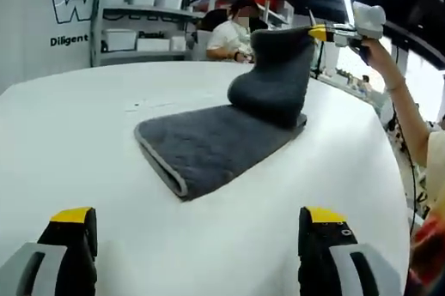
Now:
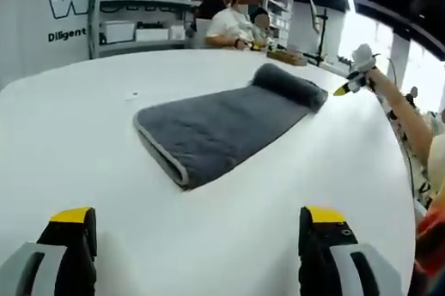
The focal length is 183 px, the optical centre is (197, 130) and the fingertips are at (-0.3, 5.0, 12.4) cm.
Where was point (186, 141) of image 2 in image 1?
[186, 154]
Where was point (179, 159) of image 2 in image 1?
[178, 171]
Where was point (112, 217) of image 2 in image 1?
[113, 224]
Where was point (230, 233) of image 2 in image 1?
[227, 242]
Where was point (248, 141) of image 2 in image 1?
[246, 155]
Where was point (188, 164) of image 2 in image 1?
[187, 176]
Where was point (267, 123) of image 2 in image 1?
[264, 138]
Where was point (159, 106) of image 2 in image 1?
[160, 119]
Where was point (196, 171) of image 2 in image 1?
[195, 183]
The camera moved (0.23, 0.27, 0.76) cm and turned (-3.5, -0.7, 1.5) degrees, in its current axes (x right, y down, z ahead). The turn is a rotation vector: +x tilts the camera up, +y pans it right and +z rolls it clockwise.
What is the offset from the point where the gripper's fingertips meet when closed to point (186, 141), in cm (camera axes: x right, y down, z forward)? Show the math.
In image 1: (186, 154)
Lens distortion: small
With the camera's turn undone = (186, 154) rotated by (3.5, 0.7, -1.5) degrees = (189, 143)
Disparity in x = 189 − 186 = 3 px, too small to triangulate
Depth by eye ≈ 22.0 cm
Right of the camera = (x − centre x) × depth ÷ focal length = (186 − 197) × 22.0 ÷ 183 = -1.3 cm
Down from the camera = (y − centre y) × depth ÷ focal length = (141 − 130) × 22.0 ÷ 183 = 1.3 cm
Offset = (right, down, depth) − fingertips = (-1.3, 1.3, 22.0) − (-0.3, 5.0, 12.4) = (-1.0, -3.7, 9.6) cm
Is that point where the fingertips would close? no
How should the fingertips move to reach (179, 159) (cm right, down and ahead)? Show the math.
In image 1: (178, 171)
Lens distortion: small
With the camera's turn undone = (178, 171) rotated by (3.5, 0.7, -1.5) degrees = (181, 160)
Disparity in x = 181 − 179 = 2 px, too small to triangulate
Depth by eye ≈ 18.7 cm
Right of the camera = (x − centre x) × depth ÷ focal length = (179 − 197) × 18.7 ÷ 183 = -1.8 cm
Down from the camera = (y − centre y) × depth ÷ focal length = (159 − 130) × 18.7 ÷ 183 = 3.0 cm
Offset = (right, down, depth) − fingertips = (-1.8, 3.0, 18.7) − (-0.3, 5.0, 12.4) = (-1.5, -2.0, 6.3) cm
Is that point where the fingertips would close? no
